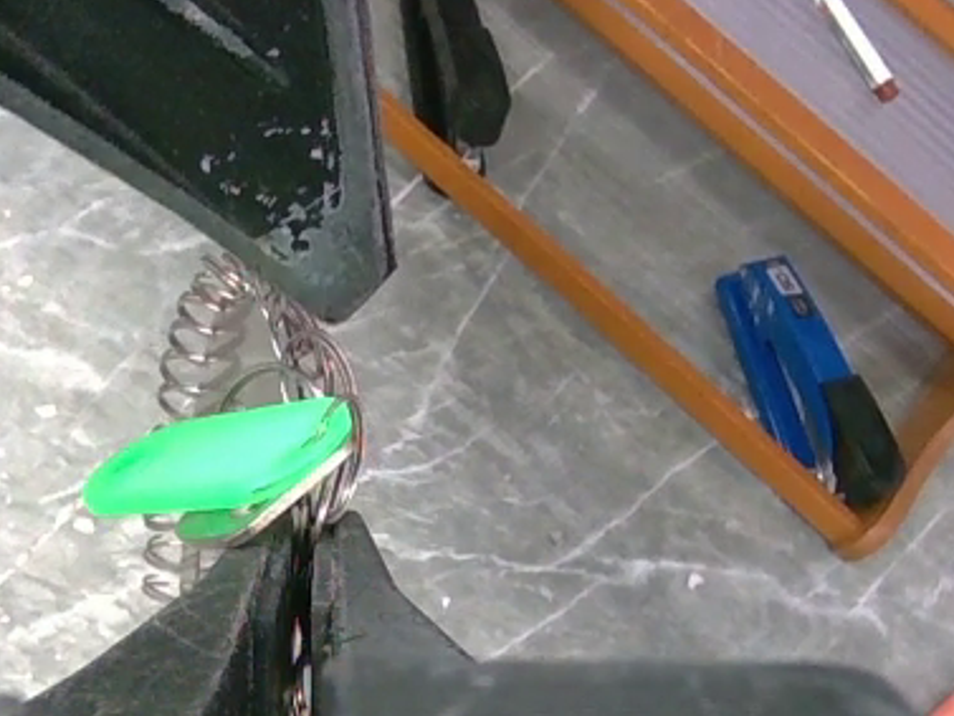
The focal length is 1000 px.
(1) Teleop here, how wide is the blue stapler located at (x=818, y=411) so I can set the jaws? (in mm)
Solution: 56 mm, roughly.
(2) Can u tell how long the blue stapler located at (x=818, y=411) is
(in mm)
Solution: Approximately 150 mm.
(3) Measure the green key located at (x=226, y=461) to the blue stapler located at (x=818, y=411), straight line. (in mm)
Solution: About 481 mm.
